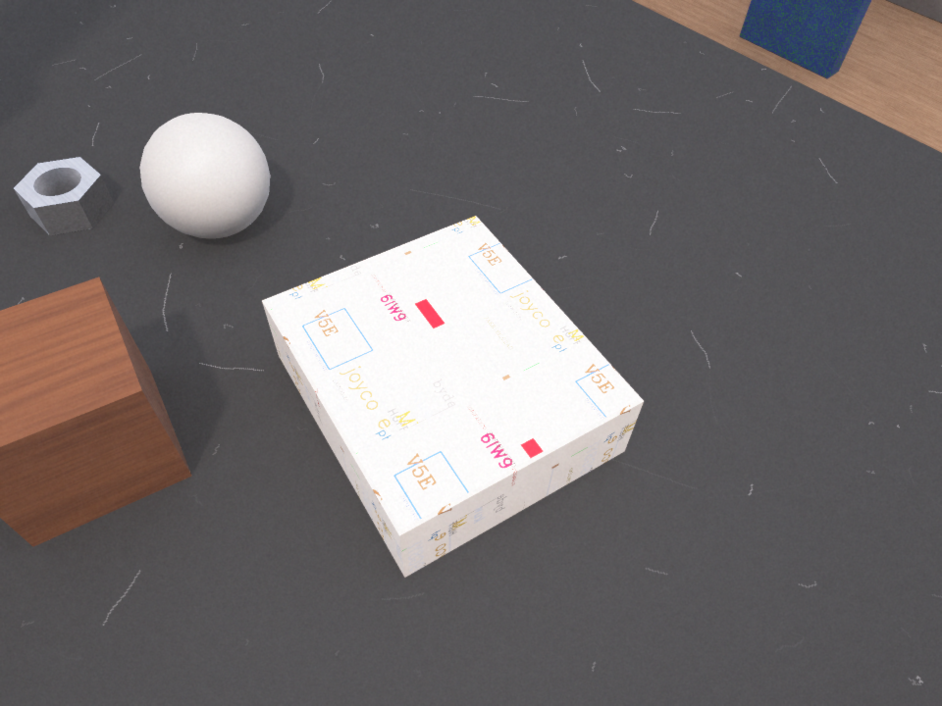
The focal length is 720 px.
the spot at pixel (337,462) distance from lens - 0.210 m.
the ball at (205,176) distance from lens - 0.234 m.
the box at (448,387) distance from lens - 0.193 m.
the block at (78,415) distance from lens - 0.168 m.
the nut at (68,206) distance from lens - 0.257 m.
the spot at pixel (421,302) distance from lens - 0.212 m.
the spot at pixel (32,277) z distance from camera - 0.251 m.
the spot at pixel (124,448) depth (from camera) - 0.184 m.
